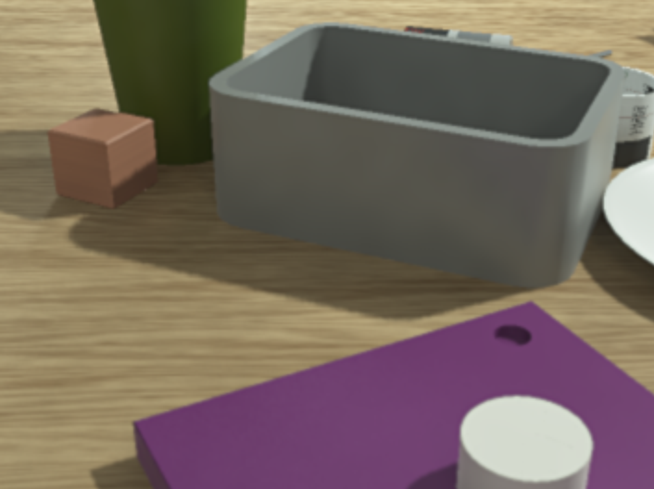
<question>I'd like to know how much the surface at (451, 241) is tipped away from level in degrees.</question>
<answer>90</answer>
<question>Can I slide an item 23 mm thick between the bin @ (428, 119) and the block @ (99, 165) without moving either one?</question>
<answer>Yes</answer>
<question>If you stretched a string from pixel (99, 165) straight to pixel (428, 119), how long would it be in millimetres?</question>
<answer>157</answer>
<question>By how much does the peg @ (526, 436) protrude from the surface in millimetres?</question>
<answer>17</answer>
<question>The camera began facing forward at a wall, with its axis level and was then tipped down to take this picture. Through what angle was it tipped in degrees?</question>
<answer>28</answer>
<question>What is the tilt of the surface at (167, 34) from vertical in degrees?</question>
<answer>7</answer>
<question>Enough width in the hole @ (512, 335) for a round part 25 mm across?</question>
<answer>No</answer>
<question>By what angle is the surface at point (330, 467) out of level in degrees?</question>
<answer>0</answer>
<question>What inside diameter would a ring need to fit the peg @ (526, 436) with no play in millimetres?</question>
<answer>33</answer>
